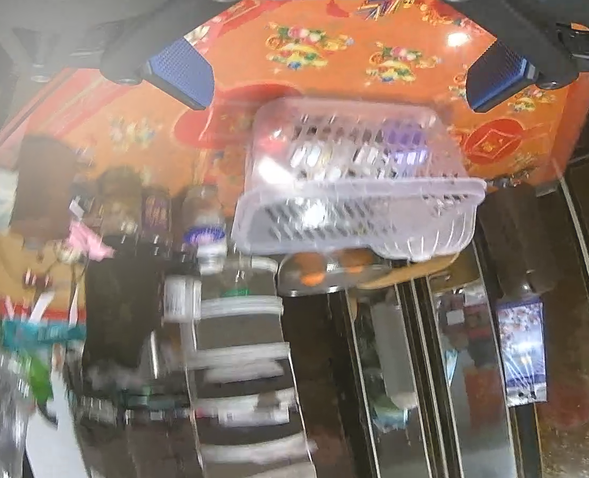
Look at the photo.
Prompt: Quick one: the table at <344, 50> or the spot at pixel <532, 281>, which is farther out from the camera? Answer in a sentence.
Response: The spot at pixel <532, 281> is more distant.

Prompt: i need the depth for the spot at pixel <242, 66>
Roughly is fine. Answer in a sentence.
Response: It's about 15 inches away.

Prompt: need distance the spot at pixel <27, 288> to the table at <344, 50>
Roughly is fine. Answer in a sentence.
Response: The distance is about 38 inches.

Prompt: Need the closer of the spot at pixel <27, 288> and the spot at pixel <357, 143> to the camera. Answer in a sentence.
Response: It's the spot at pixel <357, 143>.

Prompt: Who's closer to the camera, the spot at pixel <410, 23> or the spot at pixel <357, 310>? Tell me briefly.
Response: The spot at pixel <410, 23>, I think.

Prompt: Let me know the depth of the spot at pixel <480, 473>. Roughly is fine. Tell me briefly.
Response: Somewhere near 45 inches.

